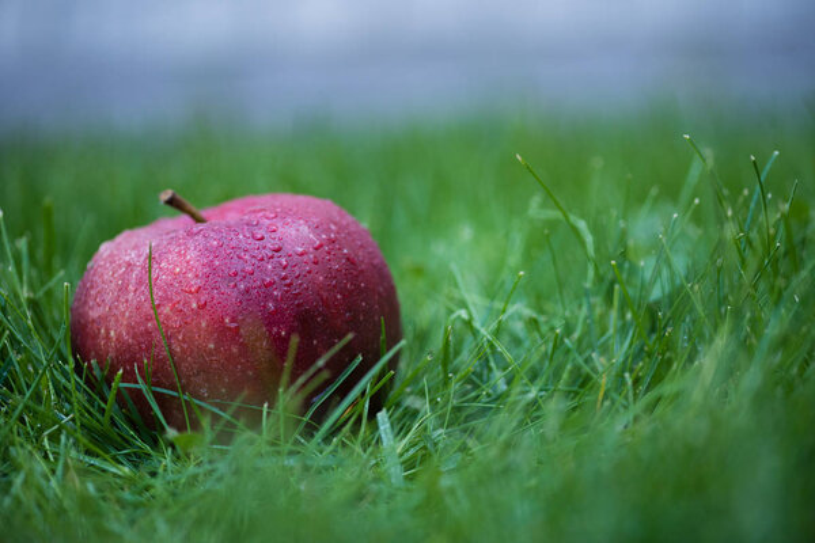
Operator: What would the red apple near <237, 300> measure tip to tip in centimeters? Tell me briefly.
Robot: Approximately 7.8 centimeters.
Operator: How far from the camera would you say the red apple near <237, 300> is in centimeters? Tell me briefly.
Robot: Close to 23.2 centimeters.
